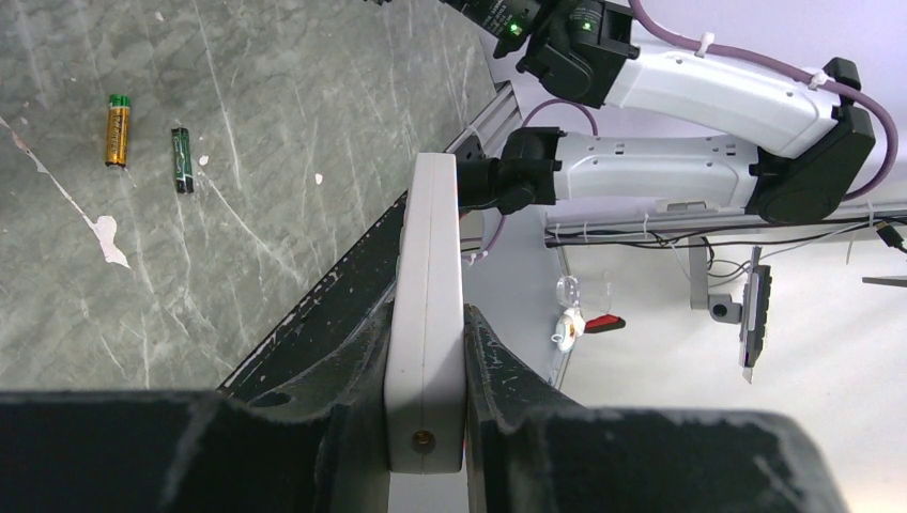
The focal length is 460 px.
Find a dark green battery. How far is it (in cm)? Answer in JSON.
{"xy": [178, 134], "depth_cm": 30.3}
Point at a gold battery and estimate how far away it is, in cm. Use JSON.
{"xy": [118, 117], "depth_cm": 27.1}
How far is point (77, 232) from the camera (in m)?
0.26
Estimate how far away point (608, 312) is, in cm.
101.2
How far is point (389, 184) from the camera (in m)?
0.50
